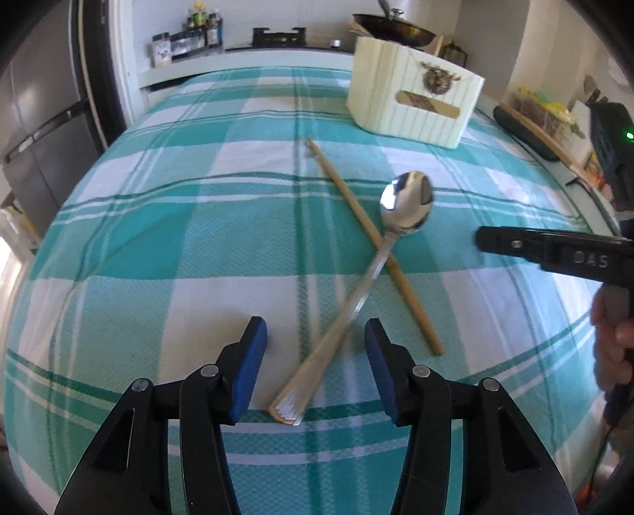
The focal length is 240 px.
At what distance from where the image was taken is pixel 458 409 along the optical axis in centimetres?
6.2

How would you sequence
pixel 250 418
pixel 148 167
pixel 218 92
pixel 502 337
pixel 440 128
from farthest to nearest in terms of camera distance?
pixel 218 92
pixel 440 128
pixel 148 167
pixel 502 337
pixel 250 418

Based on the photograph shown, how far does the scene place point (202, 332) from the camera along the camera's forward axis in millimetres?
118

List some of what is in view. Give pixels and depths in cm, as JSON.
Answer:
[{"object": "wooden chopstick", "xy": [364, 218], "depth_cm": 17.4}, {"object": "checked tablecloth", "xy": [158, 246], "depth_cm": 14.5}]

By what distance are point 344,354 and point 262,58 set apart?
67.2 cm

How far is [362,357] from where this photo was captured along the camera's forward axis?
119 millimetres

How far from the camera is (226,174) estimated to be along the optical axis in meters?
0.19

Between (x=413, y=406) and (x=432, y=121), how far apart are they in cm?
31.8

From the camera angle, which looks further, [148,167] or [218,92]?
[218,92]

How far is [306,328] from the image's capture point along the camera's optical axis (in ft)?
0.41

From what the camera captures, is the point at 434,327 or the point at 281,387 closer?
the point at 281,387

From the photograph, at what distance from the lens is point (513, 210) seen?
0.731 ft

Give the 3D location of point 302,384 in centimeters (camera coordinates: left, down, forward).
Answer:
(0.6, 5.9, 10.8)

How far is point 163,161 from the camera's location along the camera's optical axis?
205 millimetres

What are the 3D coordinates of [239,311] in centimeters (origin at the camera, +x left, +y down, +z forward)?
(4.1, 2.7, 12.7)

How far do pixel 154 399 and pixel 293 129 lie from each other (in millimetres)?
282

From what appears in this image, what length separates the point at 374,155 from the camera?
0.780 ft

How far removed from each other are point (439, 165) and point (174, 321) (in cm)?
29.8
